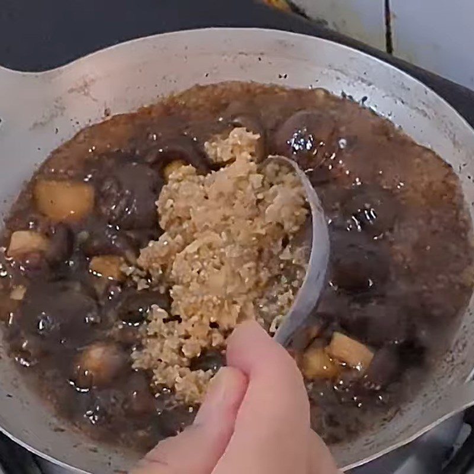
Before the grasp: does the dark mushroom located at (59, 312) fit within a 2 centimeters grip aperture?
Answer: Nope
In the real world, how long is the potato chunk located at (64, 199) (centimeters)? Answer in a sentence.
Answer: The longest visible dimension of the potato chunk located at (64, 199) is 3 centimeters.
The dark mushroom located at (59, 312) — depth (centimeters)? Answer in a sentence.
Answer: The range from the camera to the dark mushroom located at (59, 312) is 65 centimeters.
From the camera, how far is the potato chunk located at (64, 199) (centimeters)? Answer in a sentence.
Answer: The distance between the lens and the potato chunk located at (64, 199) is 71 centimeters.
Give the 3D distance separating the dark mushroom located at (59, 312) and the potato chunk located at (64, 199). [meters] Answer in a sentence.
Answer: The distance separating the dark mushroom located at (59, 312) and the potato chunk located at (64, 199) is roughly 0.08 meters.
